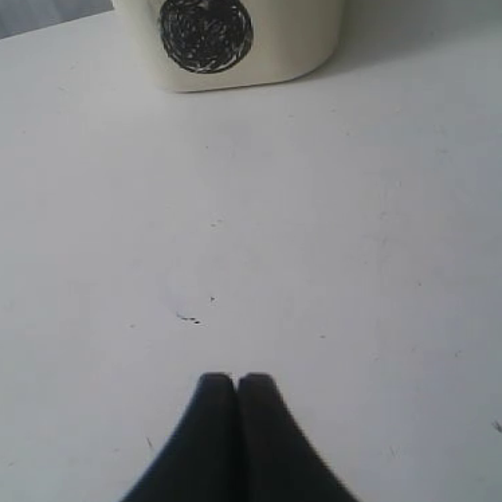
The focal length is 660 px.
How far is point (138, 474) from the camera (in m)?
0.268
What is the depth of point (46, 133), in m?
0.518
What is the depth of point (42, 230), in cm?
41.7
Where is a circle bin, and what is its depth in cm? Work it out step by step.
Pixel: (219, 20)
Endpoints: (125, 22), (340, 22)
Size in pixels = 340 - 125 = 215 px
Real size ≈ 15.3 cm
Depth = focal length × real size / size in pixels = 660 × 15.3 / 215 = 47.0 cm
